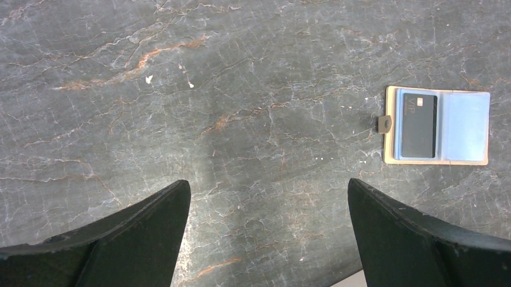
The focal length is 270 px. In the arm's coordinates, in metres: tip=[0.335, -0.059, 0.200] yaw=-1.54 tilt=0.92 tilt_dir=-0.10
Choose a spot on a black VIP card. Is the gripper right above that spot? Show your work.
Black VIP card: at (418, 110)
Where the gripper would land: (245, 171)
Offset right in the picture ≈ 0.235 m
Offset up in the picture ≈ 0.078 m
Picture right, in the arm's axes = (cos(yaw), sin(yaw)) = (cos(-1.54), sin(-1.54)) = (0.031, -1.000)
Picture up, in the arm's axes = (-sin(yaw), cos(yaw)) = (1.000, 0.031)
Move = offset right · picture right + offset up · picture up = 0.235 · (0.031, -1.000) + 0.078 · (1.000, 0.031) = (0.085, -0.233) m
Target = tip + move = (0.335, -0.059) + (0.085, -0.233) = (0.420, -0.292) m
Distance to move = √(0.085² + (-0.233)²) = 0.248 m
Lined up (within 0.02 m)? 0.248 ≥ 0.02, so no
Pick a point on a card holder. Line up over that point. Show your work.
Card holder: at (441, 134)
Where the gripper would land: (245, 171)
Offset right in the picture ≈ 0.272 m
Offset up in the picture ≈ 0.046 m
Picture right, in the arm's axes = (cos(yaw), sin(yaw)) = (cos(-1.54), sin(-1.54)) = (0.031, -1.000)
Picture up, in the arm's axes = (-sin(yaw), cos(yaw)) = (1.000, 0.031)
Move = offset right · picture right + offset up · picture up = 0.272 · (0.031, -1.000) + 0.046 · (1.000, 0.031) = (0.054, -0.271) m
Target = tip + move = (0.335, -0.059) + (0.054, -0.271) = (0.389, -0.330) m
Distance to move = √(0.054² + (-0.271)²) = 0.276 m
Lined up already (within 0.02 m)? 0.276 ≥ 0.02, so no
